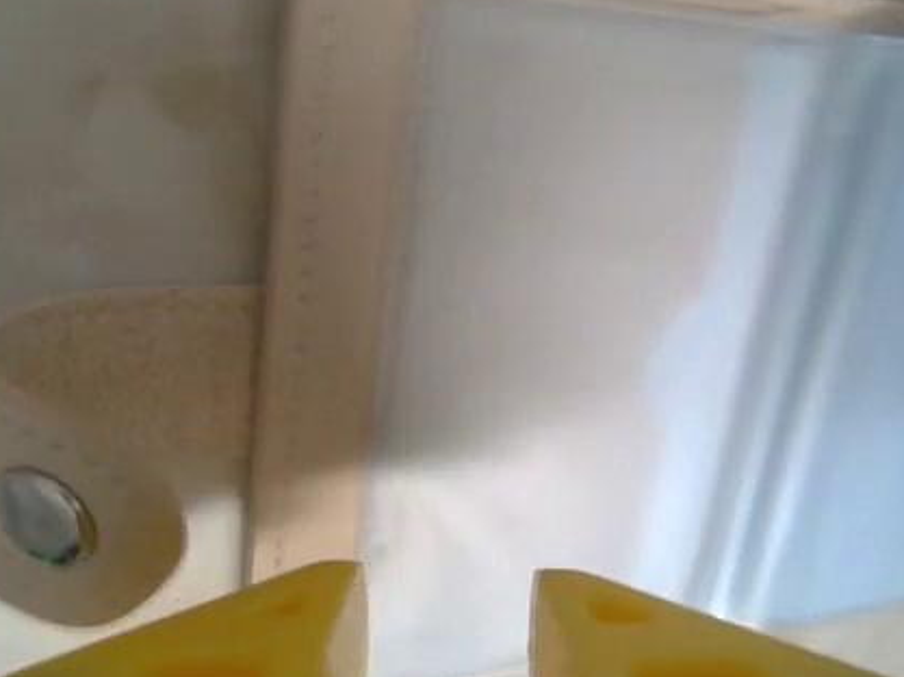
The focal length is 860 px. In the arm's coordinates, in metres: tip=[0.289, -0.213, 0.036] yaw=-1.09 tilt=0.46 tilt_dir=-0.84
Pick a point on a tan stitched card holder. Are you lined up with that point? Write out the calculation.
Tan stitched card holder: pixel (330, 202)
Where the gripper would land: (387, 518)
Offset right in the image ≈ -0.006 m
Offset up in the image ≈ 0.042 m
Image right, in the arm's axes = (cos(yaw), sin(yaw)) = (cos(-1.09), sin(-1.09)) = (0.462, -0.887)
Image up, in the arm's axes = (-sin(yaw), cos(yaw)) = (0.887, 0.462)
Move = offset right · image right + offset up · image up = -0.006 · (0.462, -0.887) + 0.042 · (0.887, 0.462) = (0.034, 0.025) m
New position = tip + move = (0.289, -0.213) + (0.034, 0.025) = (0.323, -0.188) m
Distance to move = √(0.034² + 0.025²) = 0.042 m
Lined up (within 0.02 m)? 0.042 ≥ 0.02, so no
